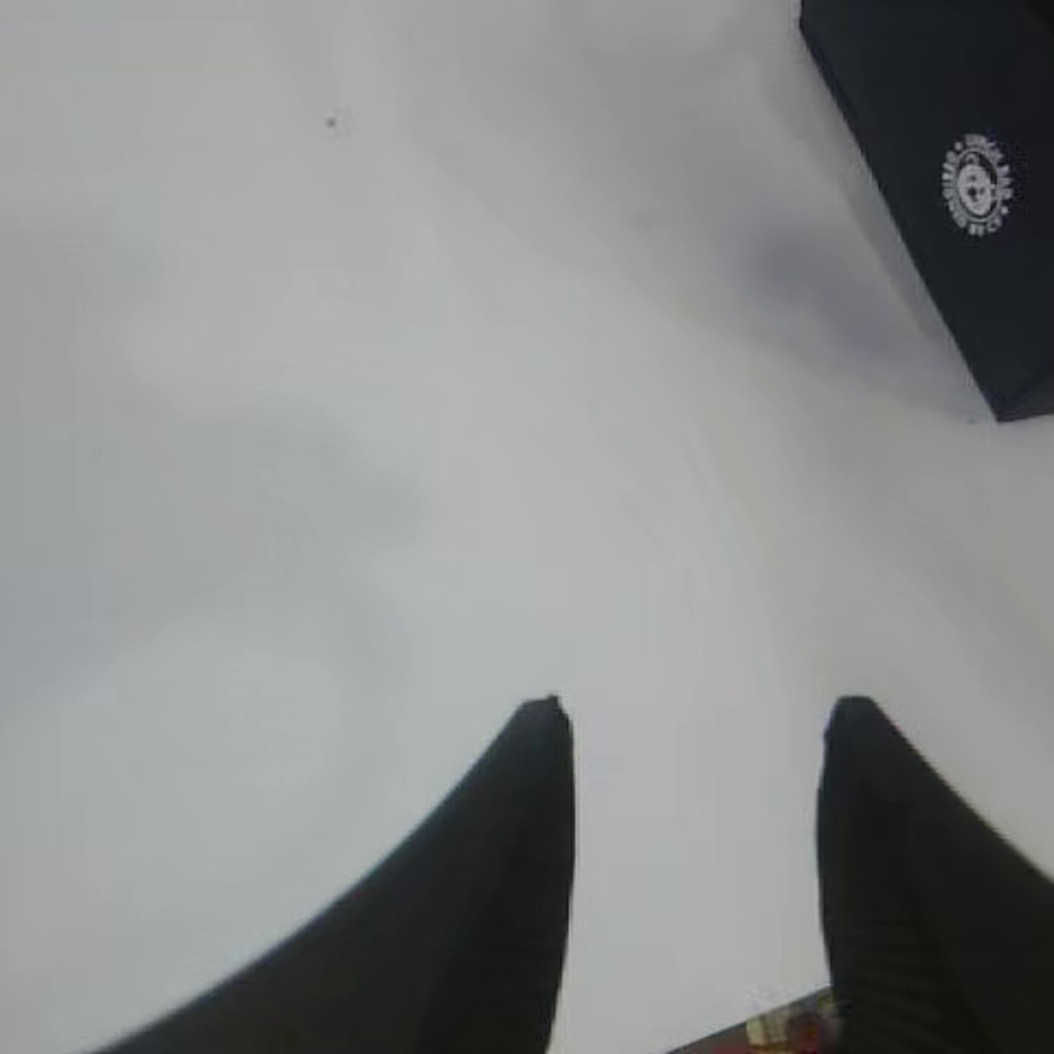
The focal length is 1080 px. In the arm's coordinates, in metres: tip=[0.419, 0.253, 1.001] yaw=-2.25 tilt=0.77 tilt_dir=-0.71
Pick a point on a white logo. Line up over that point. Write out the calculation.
White logo: at (976, 176)
Going straight down, the gripper lands at: (658, 903)
Gap right in the image ≈ 0.104 m
Gap up in the image ≈ 0.231 m
Image right, in the arm's axes = (cos(yaw), sin(yaw)) = (cos(-2.25), sin(-2.25)) = (-0.628, -0.778)
Image up, in the arm's axes = (-sin(yaw), cos(yaw)) = (0.778, -0.628)
Move = gap right × image right + gap up × image up = 0.104 × (-0.628, -0.778) + 0.231 × (0.778, -0.628) = (0.114, -0.226) m
New position = tip + move = (0.419, 0.253) + (0.114, -0.226) = (0.533, 0.027) m
Distance to move = √(0.114² + (-0.226)²) = 0.253 m
Already lined up (within 0.02 m)? 0.253 ≥ 0.02, so no
